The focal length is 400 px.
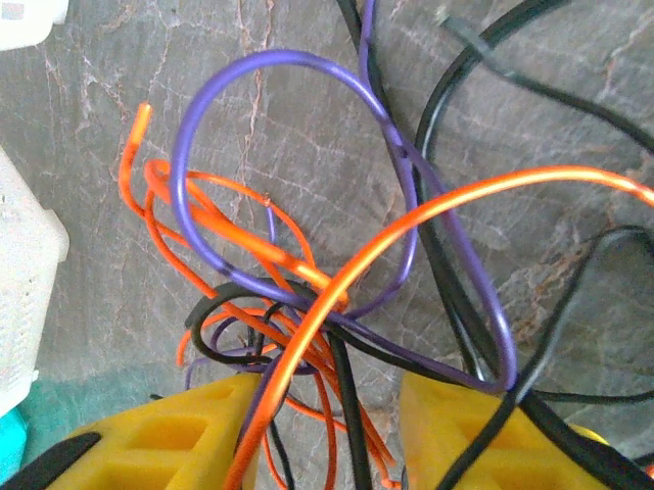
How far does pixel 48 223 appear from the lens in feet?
0.64

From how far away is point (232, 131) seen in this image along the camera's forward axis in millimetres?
119

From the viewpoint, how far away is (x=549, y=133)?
74 mm

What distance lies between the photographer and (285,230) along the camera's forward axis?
0.385 ft

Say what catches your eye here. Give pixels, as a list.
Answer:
- cables [308, 296]

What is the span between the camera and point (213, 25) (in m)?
0.11

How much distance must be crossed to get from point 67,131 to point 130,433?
16.1 centimetres

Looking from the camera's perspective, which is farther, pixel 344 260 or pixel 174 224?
pixel 174 224

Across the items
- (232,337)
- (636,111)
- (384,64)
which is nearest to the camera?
(636,111)

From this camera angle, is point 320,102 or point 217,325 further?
point 217,325

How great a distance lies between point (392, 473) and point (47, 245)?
0.603ft

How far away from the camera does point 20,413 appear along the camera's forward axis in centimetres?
35.3

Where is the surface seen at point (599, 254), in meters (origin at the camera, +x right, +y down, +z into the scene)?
(0.050, 0.002, 0.074)

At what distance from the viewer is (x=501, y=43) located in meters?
0.07

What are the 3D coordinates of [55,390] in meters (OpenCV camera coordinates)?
(-0.197, 0.106, 0.283)

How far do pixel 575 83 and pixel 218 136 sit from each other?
0.10m

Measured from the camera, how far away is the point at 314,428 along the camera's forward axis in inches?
5.25
